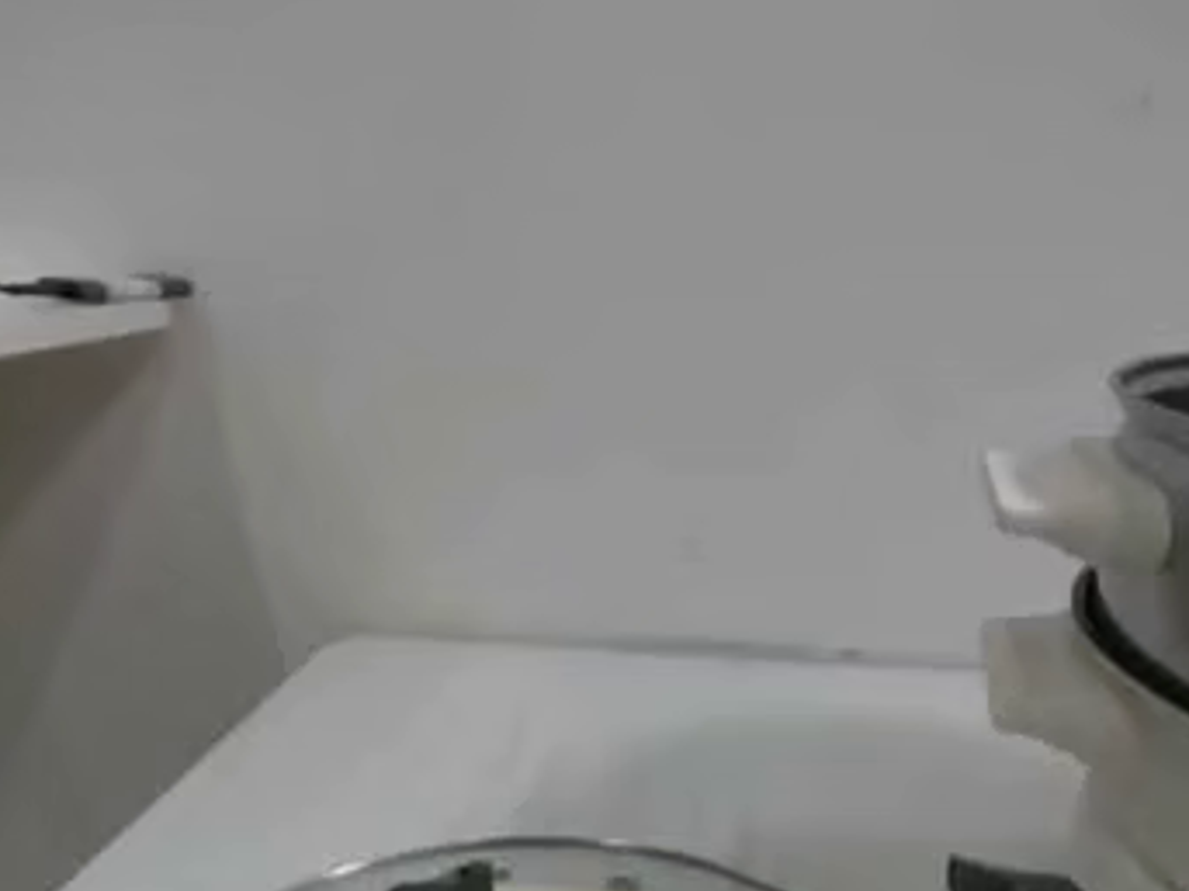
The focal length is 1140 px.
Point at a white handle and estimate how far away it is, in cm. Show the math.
Pixel: (1076, 497)
Endpoints: (993, 504), (1166, 504)
Size in the image = 1166 - 993 = 173 px
Actual size: about 4.5 cm
Depth = focal length * actual size / size in the image = 1140 * 4.5 / 173 = 29.7 cm
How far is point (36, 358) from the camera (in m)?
0.709
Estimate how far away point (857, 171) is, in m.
0.622
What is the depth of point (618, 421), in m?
0.685
